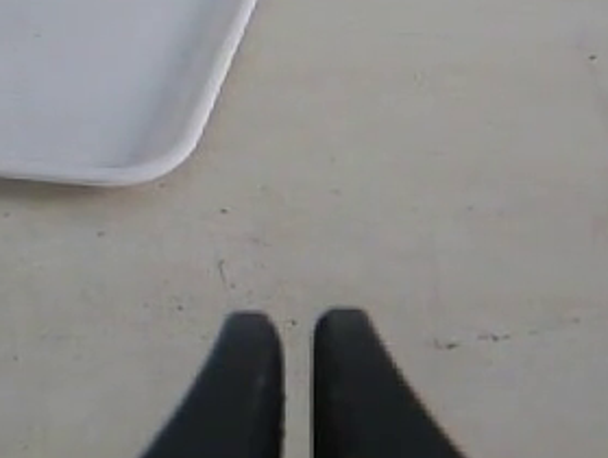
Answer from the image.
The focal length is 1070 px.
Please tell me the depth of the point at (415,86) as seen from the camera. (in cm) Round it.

46

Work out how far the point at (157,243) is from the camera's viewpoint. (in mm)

392

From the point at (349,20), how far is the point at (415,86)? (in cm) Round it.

6

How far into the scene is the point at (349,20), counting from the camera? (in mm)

506

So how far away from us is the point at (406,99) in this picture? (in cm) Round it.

46

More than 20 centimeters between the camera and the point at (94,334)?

yes

